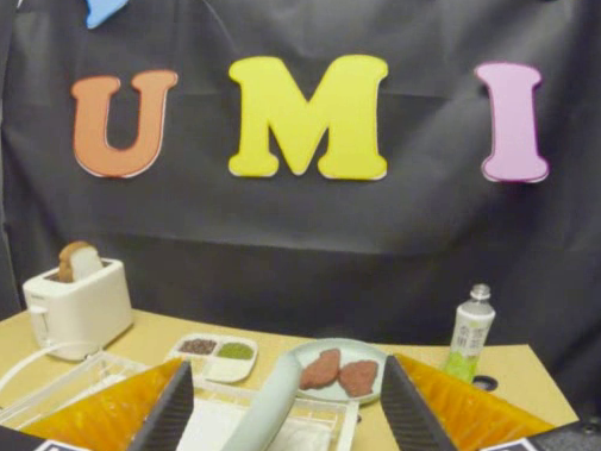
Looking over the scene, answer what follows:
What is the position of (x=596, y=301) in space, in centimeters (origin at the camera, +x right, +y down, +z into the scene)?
(76.1, 23.2, 74.2)

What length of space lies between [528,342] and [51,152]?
1.370m

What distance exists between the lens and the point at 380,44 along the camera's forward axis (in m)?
0.717

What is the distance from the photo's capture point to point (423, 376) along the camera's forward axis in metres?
0.126

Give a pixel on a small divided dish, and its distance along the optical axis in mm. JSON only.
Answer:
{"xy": [217, 355], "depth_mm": 641}

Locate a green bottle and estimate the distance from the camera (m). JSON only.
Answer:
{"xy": [469, 333], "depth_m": 0.512}

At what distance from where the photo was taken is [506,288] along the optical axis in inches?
30.97

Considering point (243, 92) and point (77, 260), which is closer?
point (77, 260)

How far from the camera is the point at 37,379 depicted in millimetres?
469

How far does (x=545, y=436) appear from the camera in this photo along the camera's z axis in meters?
0.066

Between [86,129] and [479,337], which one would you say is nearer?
[479,337]

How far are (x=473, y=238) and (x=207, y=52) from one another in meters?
0.755

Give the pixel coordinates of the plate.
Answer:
(254, 428)

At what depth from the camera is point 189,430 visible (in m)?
0.414

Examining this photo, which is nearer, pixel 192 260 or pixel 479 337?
pixel 479 337

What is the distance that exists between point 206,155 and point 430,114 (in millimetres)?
493

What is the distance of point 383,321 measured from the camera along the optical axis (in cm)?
84.0

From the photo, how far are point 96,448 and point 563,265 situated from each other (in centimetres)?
96.0

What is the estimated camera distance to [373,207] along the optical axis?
793 mm

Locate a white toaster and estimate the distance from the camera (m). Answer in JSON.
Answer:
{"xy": [77, 308], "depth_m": 0.567}

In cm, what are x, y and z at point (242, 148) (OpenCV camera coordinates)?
(-12.5, -19.0, 80.3)
